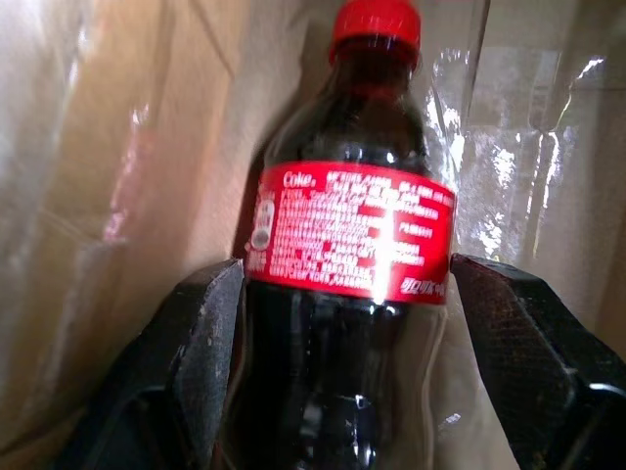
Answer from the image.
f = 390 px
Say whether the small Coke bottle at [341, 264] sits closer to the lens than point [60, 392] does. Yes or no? No.
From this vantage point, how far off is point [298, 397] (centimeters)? 9.0
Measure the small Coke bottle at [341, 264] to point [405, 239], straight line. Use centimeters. 1.7
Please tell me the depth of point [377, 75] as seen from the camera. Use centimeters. 10.5
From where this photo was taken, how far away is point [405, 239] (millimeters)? 92
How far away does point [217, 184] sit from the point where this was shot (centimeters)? 11.2
